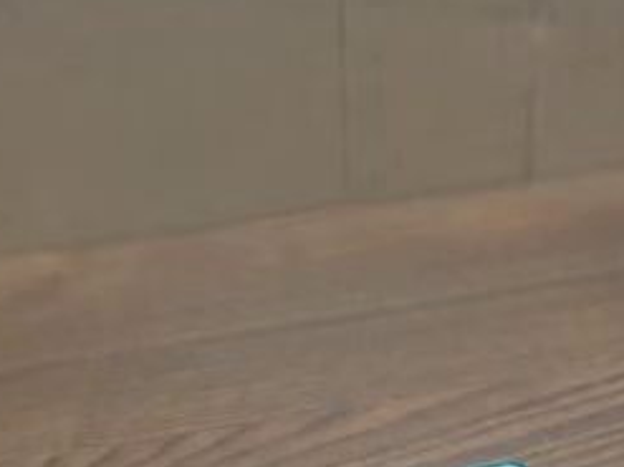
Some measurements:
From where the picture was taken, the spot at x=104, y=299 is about 533 mm away.
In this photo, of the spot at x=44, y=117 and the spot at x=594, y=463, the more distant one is the spot at x=44, y=117.
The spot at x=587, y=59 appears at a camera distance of 652 mm.
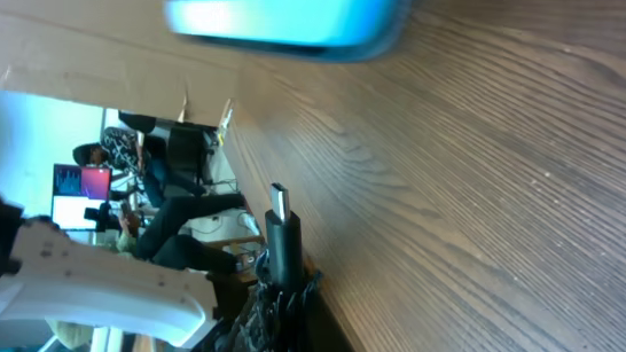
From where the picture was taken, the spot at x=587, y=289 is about 246 mm away.
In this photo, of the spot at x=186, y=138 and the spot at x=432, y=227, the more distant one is the spot at x=186, y=138.
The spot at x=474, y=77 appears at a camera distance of 329 mm.
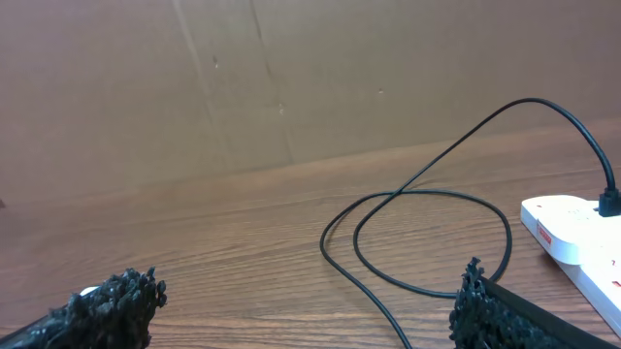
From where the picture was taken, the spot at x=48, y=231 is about 644 mm away.
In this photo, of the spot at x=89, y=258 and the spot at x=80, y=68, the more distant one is the spot at x=80, y=68.
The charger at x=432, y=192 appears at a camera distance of 448 mm.
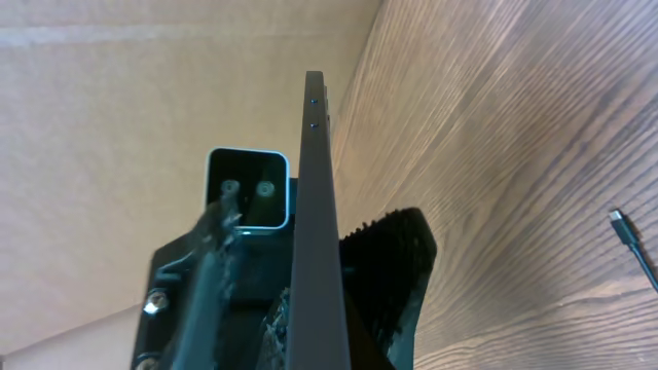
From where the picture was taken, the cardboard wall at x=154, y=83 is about 356 mm away.
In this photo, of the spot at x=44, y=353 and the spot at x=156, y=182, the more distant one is the spot at x=44, y=353.
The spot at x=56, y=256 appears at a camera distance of 494 mm.
